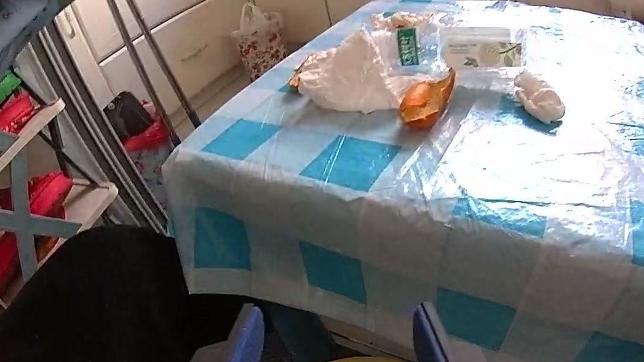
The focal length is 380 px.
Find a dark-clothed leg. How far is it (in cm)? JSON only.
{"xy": [62, 302], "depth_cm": 23.0}
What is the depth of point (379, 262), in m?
0.250
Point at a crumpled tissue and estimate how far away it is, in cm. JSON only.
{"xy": [539, 96], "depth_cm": 26.5}
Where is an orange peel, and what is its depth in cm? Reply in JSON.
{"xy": [428, 99], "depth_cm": 27.7}
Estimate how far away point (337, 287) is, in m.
0.299
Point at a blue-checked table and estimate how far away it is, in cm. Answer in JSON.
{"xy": [523, 191], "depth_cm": 21.3}
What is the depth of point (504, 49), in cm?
29.8
